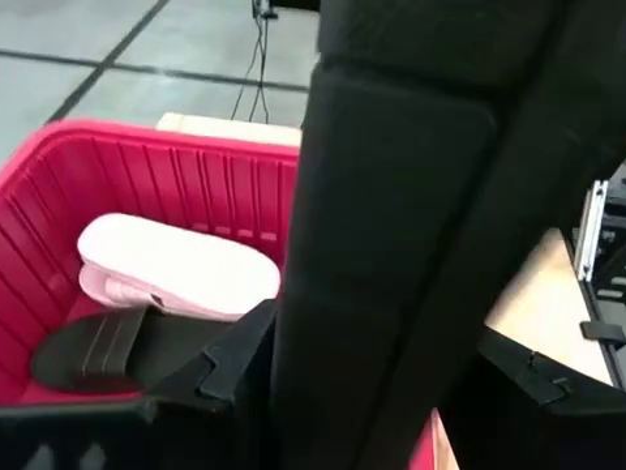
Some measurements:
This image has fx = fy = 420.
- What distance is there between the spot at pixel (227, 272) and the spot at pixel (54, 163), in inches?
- About 9.4 in
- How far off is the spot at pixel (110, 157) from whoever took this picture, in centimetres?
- About 51.2 cm
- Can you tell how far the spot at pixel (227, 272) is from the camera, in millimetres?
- About 521 mm
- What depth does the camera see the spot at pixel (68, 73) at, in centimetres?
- About 253.9 cm
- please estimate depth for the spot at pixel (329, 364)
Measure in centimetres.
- About 6.9 cm
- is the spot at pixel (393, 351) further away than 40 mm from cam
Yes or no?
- Yes
